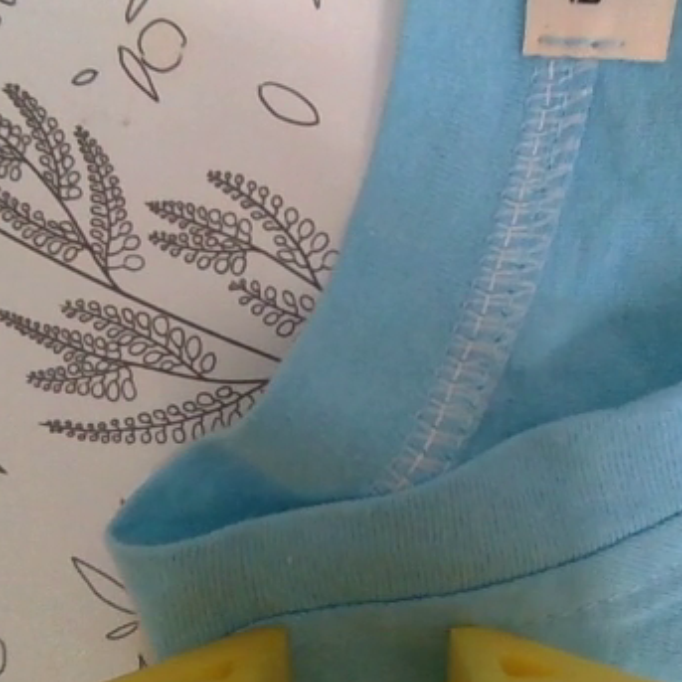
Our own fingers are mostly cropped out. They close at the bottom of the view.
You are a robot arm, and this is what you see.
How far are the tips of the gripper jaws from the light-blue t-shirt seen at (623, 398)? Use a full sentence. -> Measured at the fingertips, my distance to the light-blue t-shirt seen at (623, 398) is 45 millimeters.
